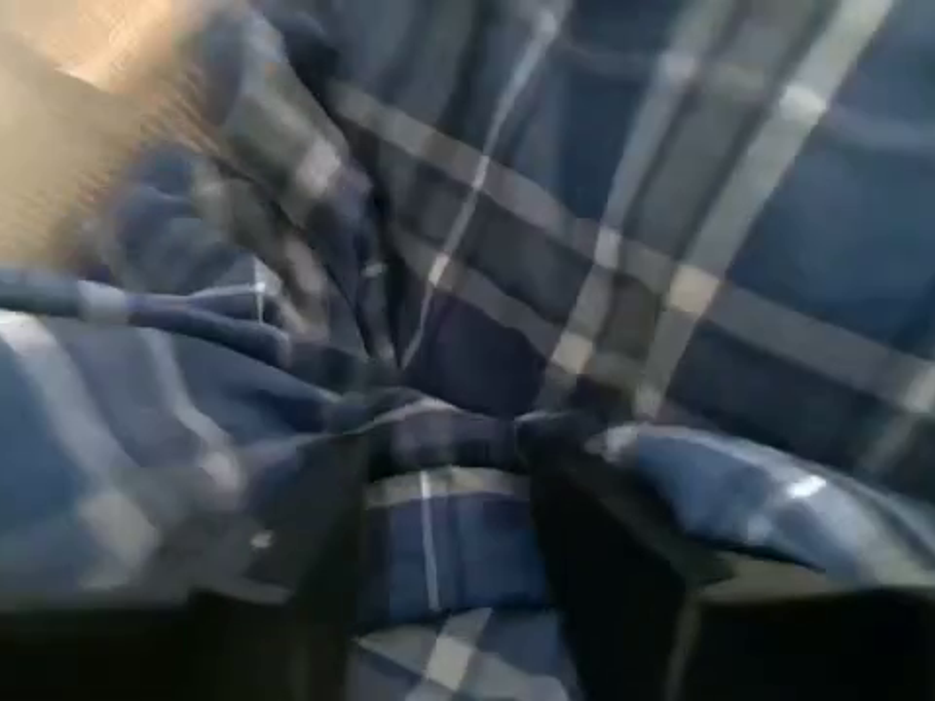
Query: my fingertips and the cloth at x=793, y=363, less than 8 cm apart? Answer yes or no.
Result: yes
